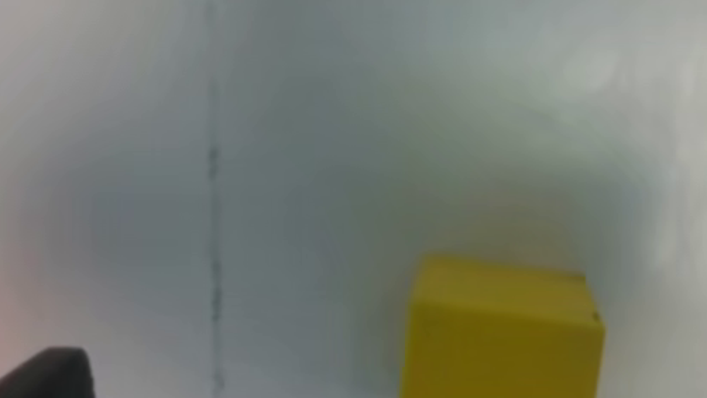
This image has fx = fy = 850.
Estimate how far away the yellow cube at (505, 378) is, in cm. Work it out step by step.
Real span: about 4.3 cm
Edge pixels: (404, 363), (596, 392)
Span in pixels = sqrt((596 - 404)^2 + (392 - 363)^2) = 194 px
Depth = focal length * real span / span in pixels = 850 * 4.3 / 194 = 18.8 cm
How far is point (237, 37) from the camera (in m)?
0.218
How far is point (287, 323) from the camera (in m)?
0.231
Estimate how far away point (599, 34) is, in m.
0.212
